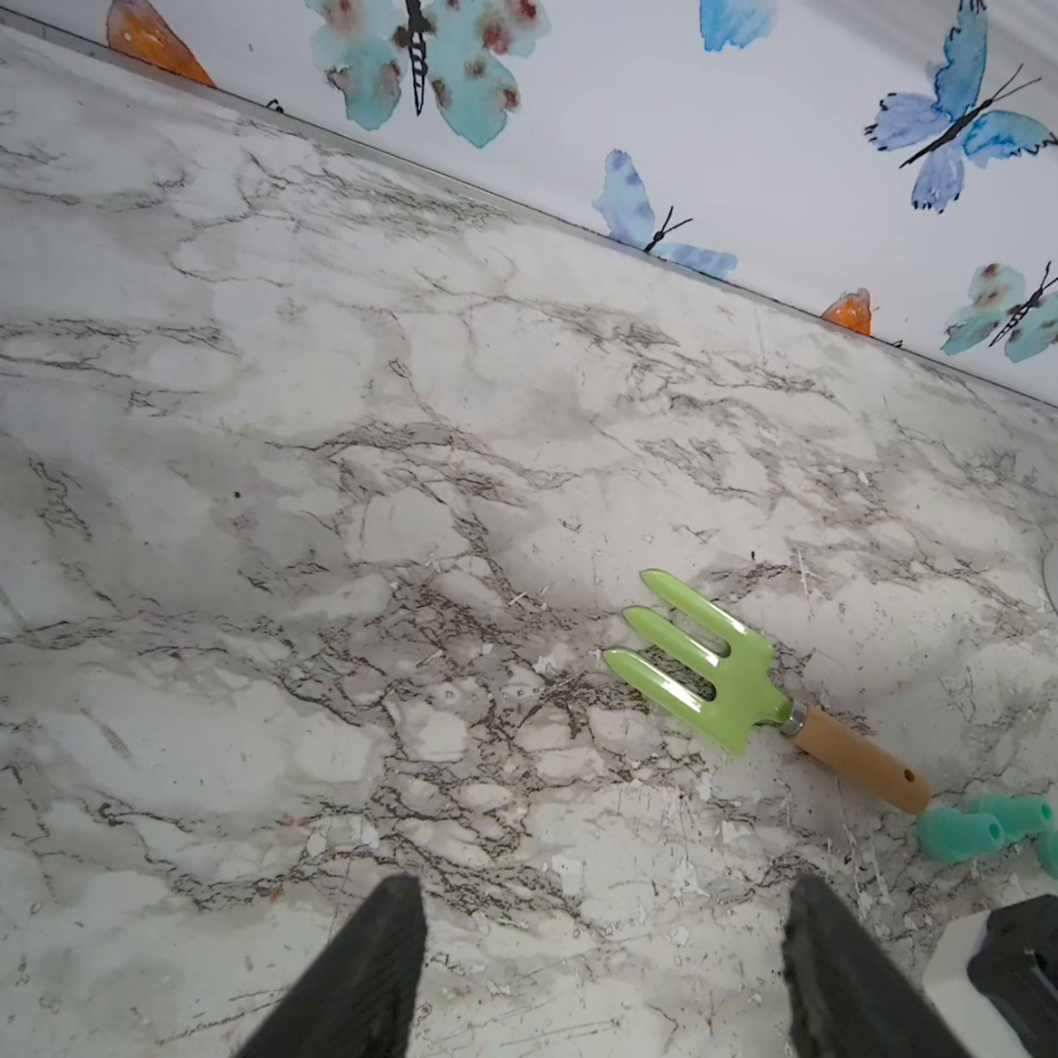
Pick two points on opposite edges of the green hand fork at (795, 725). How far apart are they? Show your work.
Real size ≈ 19.0 cm
Endpoints: (623, 612), (923, 810)
Size in the image = √((923 − 623)² + (810 − 612)²) = 359 px
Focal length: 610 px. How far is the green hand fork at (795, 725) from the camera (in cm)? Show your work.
Distance from the camera = focal length × real size / size in the image = 610 × 19.0 / 359 = 32.3 cm
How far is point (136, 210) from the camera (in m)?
0.322
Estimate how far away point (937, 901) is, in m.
0.339
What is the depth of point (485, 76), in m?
0.388
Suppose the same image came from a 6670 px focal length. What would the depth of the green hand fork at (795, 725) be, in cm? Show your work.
Distance from the camera = focal length × real size / size in the image = 6670 × 19.0 / 359 = 353.0 cm
